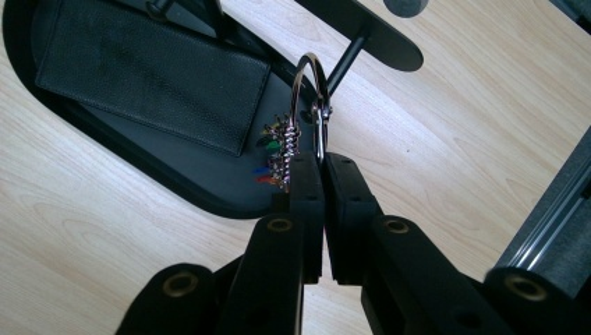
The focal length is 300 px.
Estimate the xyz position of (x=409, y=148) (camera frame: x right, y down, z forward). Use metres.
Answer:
(0.118, -0.019, 0.313)

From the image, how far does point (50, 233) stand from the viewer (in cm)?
28.9

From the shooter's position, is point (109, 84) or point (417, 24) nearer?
point (109, 84)

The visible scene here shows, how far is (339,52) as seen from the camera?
0.299 meters

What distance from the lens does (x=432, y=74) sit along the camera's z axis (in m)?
0.309

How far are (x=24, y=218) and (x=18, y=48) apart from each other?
6.13 inches

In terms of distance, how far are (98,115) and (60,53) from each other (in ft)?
0.187

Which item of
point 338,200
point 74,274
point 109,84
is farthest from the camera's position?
point 74,274

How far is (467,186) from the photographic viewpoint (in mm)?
321

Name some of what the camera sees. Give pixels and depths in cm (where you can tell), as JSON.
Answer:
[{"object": "thin post", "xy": [344, 59]}, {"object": "black wallet", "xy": [149, 69], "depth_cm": 26.9}, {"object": "metal key ring", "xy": [311, 90]}, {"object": "tray", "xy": [209, 200], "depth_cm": 29.9}]

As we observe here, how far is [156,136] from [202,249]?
0.119 metres

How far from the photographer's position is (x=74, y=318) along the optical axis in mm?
297

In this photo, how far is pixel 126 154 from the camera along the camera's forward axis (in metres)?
0.288

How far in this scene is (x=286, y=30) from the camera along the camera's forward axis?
0.961 ft

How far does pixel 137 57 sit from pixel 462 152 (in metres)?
0.331

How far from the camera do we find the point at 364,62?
0.994 ft

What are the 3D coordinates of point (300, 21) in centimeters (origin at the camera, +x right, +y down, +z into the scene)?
(0.5, -14.1, 29.4)

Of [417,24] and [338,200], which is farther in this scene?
[417,24]
